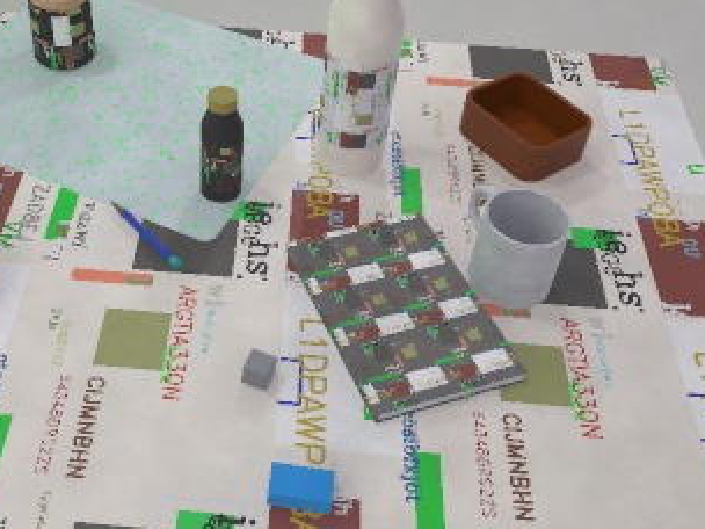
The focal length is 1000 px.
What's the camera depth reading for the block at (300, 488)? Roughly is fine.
81 centimeters
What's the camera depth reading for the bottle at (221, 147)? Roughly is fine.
99 centimeters
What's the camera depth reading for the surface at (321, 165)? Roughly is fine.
110 centimeters
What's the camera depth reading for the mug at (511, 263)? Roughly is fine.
95 centimeters
